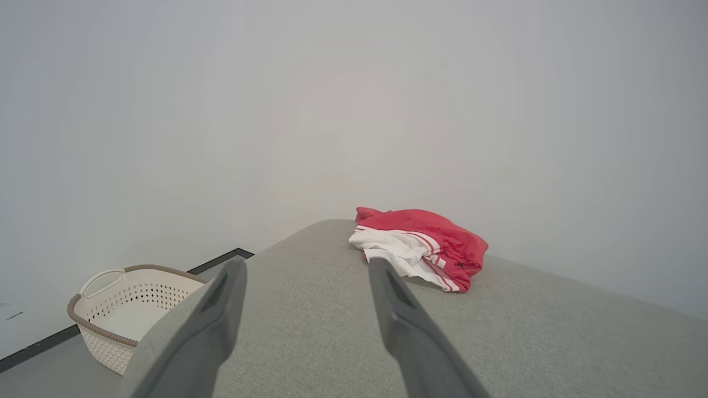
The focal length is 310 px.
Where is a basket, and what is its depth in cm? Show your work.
Location: (129, 312)
Endpoints: (87, 346), (160, 266)
Size in pixels = √((160 − 87)² + (346 − 266)²) = 108 px
Actual size ≈ 25.1 cm
Depth = focal length × actual size / size in pixels = 310 × 25.1 / 108 = 72.0 cm
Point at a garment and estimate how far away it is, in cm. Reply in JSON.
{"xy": [422, 245], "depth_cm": 42.3}
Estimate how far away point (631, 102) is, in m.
0.519
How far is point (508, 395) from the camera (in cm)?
25.9
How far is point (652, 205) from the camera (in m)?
0.557
